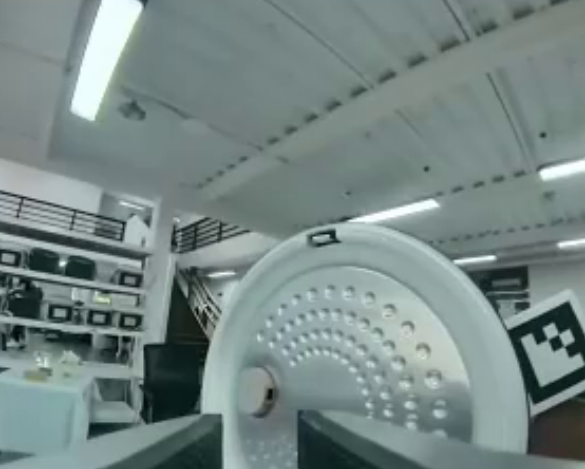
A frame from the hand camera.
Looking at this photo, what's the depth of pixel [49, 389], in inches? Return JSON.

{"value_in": 57.2}

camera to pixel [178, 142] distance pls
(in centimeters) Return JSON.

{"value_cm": 288.2}

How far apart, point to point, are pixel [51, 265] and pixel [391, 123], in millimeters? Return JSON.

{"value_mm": 3129}

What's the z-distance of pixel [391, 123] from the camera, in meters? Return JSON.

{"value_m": 2.540}

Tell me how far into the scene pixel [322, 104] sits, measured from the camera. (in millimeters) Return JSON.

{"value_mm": 2379}

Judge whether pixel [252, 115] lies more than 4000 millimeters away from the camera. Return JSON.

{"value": false}

